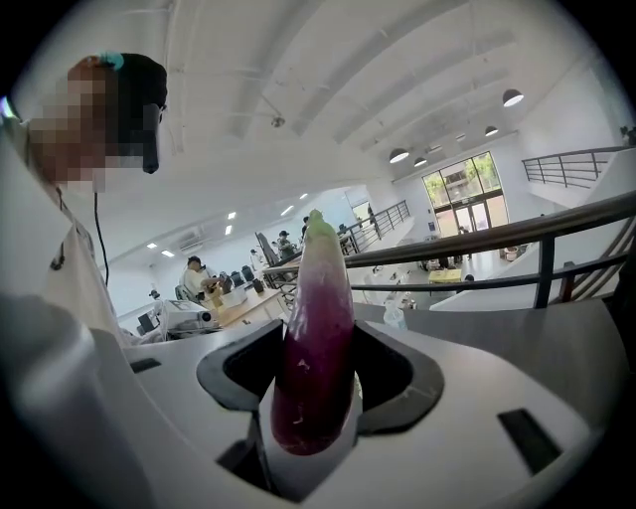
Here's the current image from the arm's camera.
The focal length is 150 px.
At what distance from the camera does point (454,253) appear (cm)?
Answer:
~47.5 cm
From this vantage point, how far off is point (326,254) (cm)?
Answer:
~11.0 cm
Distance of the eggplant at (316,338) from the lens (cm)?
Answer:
~8.9 cm
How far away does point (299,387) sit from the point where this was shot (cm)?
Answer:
~8.2 cm
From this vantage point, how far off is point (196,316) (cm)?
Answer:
~21.9 cm
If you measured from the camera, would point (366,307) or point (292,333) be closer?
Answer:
Point (292,333)
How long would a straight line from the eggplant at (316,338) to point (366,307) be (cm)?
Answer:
~80.1 cm
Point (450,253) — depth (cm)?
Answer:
~48.7 cm
